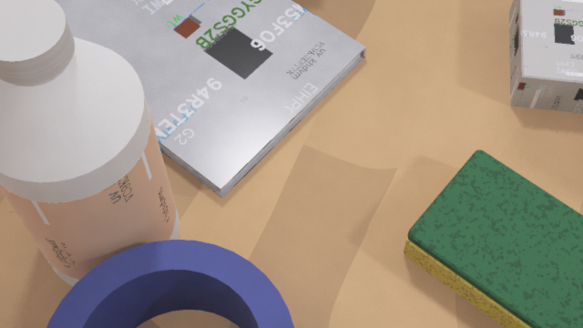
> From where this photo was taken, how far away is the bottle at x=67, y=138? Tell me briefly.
About 29.1 cm from the camera.
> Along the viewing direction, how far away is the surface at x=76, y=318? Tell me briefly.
Roughly 33.3 cm.
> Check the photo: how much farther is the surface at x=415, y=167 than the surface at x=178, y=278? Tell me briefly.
Estimated 7.3 cm.
